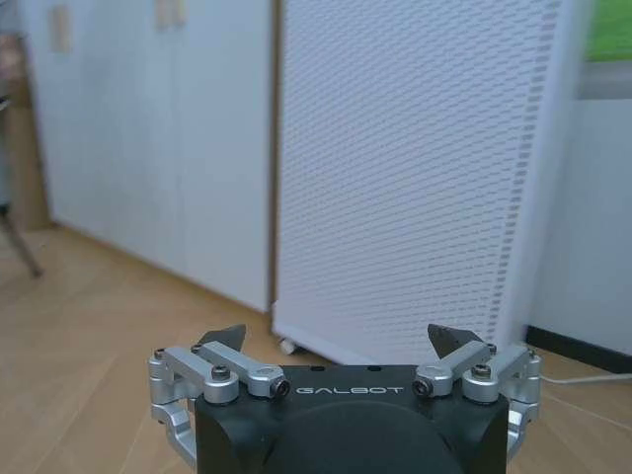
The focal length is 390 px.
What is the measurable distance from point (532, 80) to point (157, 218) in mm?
1183

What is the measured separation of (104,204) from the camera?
5.207 feet

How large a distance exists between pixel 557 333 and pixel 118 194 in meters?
1.562

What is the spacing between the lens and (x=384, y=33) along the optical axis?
2.312ft

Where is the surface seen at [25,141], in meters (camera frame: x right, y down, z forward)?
(-1.459, -0.506, 1.922)

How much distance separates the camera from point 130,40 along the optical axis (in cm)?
124.1

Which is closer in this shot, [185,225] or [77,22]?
[185,225]

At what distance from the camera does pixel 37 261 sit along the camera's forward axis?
1628 millimetres

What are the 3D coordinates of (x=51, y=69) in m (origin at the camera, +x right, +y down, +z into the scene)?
(-1.106, -0.722, 1.602)

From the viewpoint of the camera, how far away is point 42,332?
3.565 feet

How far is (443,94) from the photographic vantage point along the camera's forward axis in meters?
0.659

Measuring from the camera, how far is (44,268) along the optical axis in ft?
5.085

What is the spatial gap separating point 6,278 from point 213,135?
1.030 m

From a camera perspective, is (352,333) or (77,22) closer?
(352,333)

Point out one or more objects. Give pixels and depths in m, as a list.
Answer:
- tall white perforated appliance (415,168): 0.715 m

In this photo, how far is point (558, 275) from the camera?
3.496 feet

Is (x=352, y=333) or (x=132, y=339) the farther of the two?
(x=132, y=339)

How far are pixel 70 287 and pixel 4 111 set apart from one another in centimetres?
98.2
